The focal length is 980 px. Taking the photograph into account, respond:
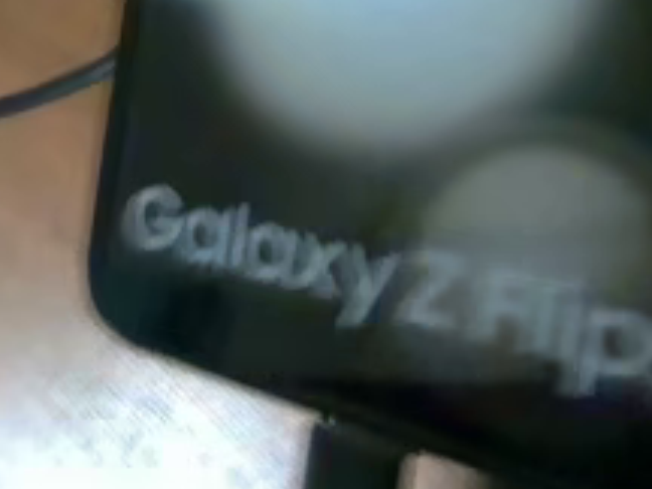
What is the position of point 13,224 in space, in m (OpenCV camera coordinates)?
(-0.118, -0.007, 0.359)

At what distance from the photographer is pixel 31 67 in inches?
14.64

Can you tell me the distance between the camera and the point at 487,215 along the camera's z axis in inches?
3.46

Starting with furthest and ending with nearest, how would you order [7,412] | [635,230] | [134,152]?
1. [7,412]
2. [134,152]
3. [635,230]

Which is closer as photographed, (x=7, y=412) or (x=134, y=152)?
(x=134, y=152)

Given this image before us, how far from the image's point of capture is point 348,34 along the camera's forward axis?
0.09 meters

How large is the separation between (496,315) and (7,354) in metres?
0.29

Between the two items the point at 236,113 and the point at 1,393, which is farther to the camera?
the point at 1,393

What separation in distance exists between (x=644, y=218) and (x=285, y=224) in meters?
0.03

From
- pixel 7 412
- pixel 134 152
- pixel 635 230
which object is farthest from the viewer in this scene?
pixel 7 412

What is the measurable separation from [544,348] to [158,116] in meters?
0.04

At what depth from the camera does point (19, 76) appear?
0.38m

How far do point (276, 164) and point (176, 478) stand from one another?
0.684ft

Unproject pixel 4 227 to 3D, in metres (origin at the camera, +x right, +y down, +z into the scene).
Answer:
(-0.123, -0.006, 0.363)

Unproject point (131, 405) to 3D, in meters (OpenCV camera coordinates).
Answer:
(-0.061, 0.050, 0.303)

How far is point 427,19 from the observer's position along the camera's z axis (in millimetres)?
89

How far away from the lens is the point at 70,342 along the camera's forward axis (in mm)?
326

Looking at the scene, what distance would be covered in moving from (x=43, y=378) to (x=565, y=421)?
0.27 m

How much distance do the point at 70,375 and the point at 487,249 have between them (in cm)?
25.9

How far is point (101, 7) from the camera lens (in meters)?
0.35

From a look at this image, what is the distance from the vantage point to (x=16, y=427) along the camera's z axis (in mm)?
336

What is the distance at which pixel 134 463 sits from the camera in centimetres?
29.8
